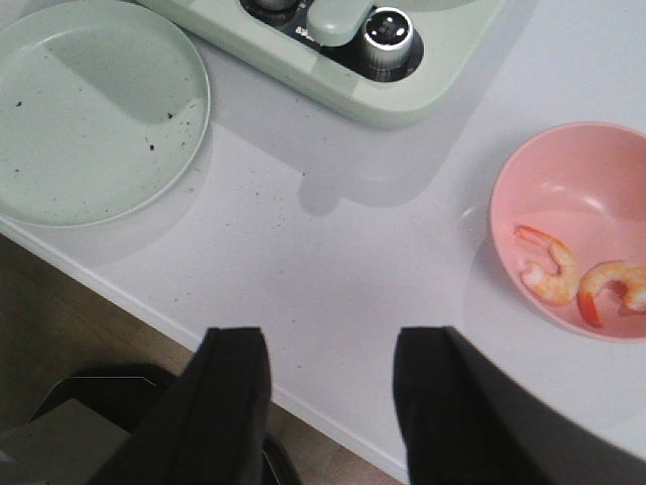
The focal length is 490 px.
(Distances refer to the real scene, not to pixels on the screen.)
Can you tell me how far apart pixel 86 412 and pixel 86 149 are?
0.647 meters

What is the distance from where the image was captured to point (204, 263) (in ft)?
1.105

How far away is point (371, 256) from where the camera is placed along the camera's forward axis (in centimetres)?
34.0

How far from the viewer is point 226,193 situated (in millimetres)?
352

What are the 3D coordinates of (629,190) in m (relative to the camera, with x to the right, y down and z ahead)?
(0.197, -0.027, 0.325)

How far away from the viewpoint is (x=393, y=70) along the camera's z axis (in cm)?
31.4

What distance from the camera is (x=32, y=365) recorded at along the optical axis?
1049mm

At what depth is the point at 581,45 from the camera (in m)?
0.393

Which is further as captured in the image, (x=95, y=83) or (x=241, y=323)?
(x=95, y=83)

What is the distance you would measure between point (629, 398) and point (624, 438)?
0.079 ft

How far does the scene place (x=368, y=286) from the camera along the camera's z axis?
13.10 inches

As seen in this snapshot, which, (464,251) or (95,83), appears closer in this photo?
(464,251)

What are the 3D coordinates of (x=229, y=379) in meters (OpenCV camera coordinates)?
(-0.018, 0.027, 0.090)

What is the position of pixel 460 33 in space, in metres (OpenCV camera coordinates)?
(0.087, -0.129, 0.325)

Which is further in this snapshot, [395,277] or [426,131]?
[426,131]

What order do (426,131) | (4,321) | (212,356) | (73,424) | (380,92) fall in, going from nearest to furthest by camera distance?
(212,356), (380,92), (426,131), (73,424), (4,321)

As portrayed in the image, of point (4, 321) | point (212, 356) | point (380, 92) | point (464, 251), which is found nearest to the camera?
point (212, 356)

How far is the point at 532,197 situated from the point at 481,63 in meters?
0.121

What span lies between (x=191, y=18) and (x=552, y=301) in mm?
304

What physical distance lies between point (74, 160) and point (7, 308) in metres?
0.919

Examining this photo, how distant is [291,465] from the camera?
99.4 centimetres

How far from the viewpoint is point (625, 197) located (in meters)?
0.328

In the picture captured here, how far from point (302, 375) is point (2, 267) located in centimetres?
106.8
